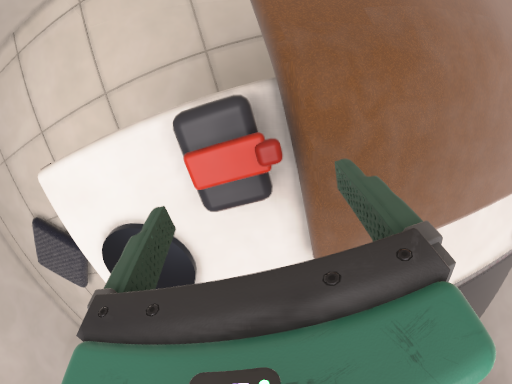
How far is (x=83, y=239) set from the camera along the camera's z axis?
37.4cm

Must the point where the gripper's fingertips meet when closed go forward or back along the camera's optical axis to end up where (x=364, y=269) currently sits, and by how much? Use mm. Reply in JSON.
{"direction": "back", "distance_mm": 97}

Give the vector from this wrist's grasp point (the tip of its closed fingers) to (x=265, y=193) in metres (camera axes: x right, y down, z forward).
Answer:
(0.015, -0.002, 0.133)

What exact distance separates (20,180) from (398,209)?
1869mm

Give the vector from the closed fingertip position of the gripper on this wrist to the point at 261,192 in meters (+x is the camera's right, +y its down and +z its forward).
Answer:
(0.010, -0.003, 0.130)

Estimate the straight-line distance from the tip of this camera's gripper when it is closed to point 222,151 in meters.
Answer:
0.109

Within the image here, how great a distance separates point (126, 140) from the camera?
296 millimetres

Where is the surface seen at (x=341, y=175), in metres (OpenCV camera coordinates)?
(0.048, -0.009, 0.133)

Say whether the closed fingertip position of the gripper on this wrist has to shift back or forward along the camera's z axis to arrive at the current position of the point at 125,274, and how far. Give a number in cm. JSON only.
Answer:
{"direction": "back", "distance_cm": 5.5}

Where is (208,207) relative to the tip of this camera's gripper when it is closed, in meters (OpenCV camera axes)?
(-0.054, 0.015, 0.139)

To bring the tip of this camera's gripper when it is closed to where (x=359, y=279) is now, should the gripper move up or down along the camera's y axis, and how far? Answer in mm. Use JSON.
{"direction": "down", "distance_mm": 18}

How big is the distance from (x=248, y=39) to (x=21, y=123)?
4.387ft

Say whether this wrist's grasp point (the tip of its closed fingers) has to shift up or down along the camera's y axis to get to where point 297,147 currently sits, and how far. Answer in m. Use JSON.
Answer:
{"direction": "up", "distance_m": 0.055}

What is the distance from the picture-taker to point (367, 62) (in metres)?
0.224

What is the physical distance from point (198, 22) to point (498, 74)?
987 millimetres

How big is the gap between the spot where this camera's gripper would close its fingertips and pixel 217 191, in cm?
13.3

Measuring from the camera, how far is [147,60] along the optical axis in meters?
0.863

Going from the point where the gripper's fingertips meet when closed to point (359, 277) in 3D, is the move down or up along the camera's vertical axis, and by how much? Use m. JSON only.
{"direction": "down", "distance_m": 0.018}

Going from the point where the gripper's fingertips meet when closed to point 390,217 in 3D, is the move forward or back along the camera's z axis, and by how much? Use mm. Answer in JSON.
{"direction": "back", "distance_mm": 66}

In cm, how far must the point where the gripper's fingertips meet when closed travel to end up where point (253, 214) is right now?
20.9
